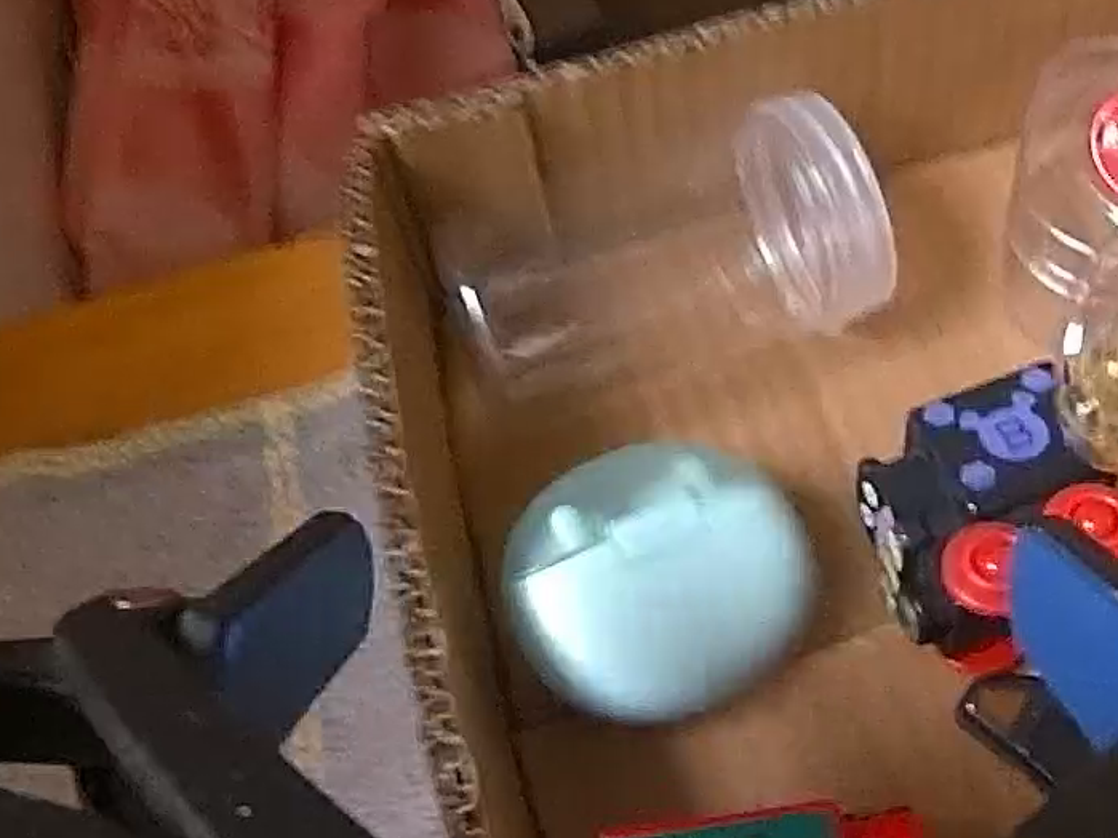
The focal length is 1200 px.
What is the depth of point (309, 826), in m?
0.068
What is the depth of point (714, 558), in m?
0.221
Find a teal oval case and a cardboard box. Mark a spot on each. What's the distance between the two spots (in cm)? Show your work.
Teal oval case: pixel (656, 573), depth ≈ 21.8 cm
Cardboard box: pixel (923, 59), depth ≈ 28.6 cm
Difference across the image ≈ 12.4 cm
Depth difference = 28.6 - 21.8 = 6.8 cm
Total distance = √(difference across the image² + depth difference²) = √(12.4² + 6.8²) = 14.1 cm
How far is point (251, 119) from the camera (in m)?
0.623
